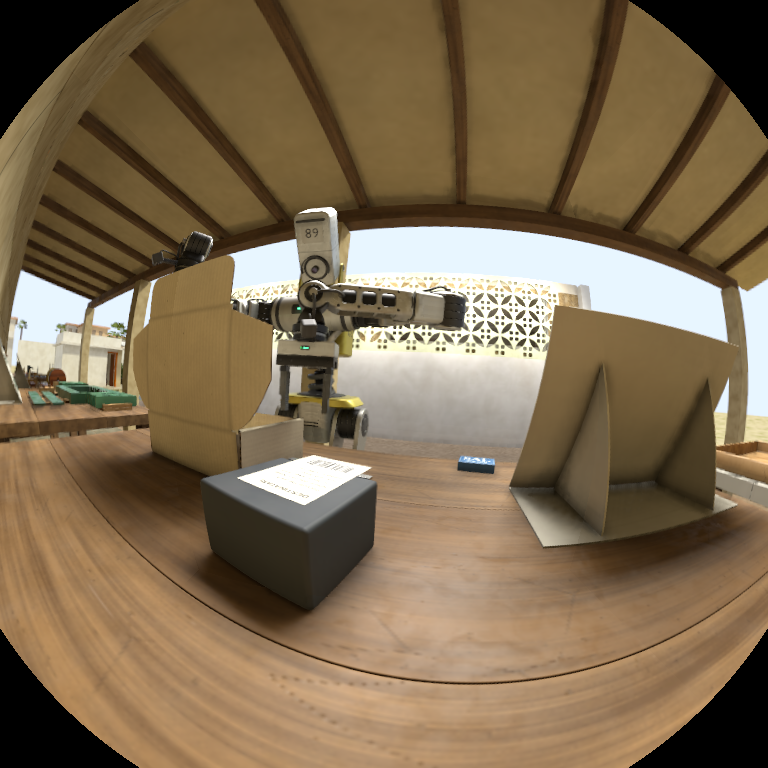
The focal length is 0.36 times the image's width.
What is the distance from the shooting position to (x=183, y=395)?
35.8cm

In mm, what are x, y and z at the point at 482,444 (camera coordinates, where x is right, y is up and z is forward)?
(1681, -1033, 4402)

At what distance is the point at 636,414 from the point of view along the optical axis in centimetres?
28.8

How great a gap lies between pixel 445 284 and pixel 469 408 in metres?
2.255

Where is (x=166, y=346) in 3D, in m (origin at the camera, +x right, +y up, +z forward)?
(-0.372, 0.064, 0.363)

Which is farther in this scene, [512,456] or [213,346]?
[512,456]

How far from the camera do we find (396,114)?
1028mm

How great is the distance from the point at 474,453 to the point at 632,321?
395.8 centimetres

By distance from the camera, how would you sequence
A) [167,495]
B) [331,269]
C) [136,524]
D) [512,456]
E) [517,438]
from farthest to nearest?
1. [517,438]
2. [512,456]
3. [331,269]
4. [167,495]
5. [136,524]

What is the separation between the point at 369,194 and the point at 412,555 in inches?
88.15

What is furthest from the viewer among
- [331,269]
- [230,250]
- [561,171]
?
[230,250]

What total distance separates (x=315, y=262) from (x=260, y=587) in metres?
0.865

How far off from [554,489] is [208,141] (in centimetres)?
233.4

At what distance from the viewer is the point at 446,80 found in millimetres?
751

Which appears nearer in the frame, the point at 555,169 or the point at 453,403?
the point at 555,169

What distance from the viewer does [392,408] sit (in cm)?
475.1

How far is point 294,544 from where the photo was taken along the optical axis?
0.470 feet

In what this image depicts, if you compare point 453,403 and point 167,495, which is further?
point 453,403

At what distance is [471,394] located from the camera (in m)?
4.459

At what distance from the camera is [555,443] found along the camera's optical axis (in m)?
0.345

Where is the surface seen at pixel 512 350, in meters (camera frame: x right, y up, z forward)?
(2.245, 0.585, 4.412)

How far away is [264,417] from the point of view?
54.3 cm

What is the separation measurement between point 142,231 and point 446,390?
16.199 ft
